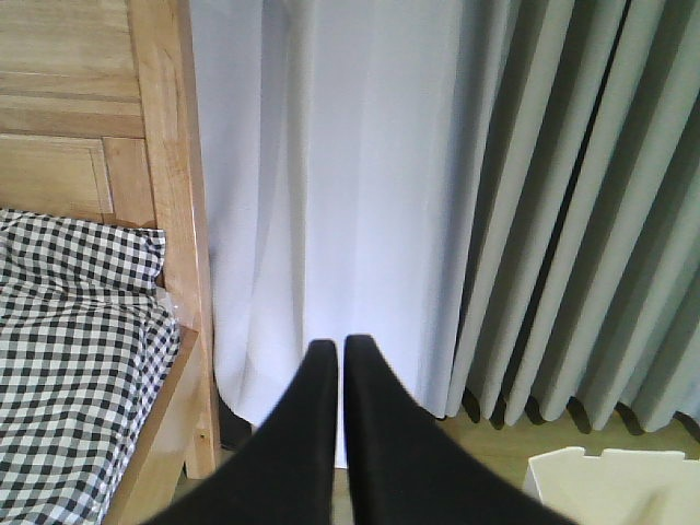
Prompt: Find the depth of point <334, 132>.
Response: I'd say 864 mm.

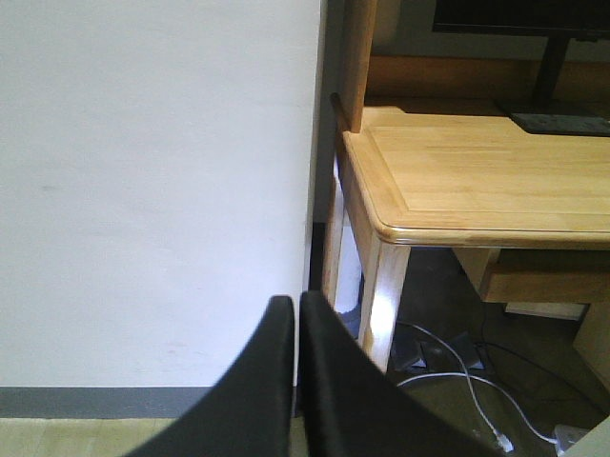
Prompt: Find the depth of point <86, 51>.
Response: I'd say 698 mm.

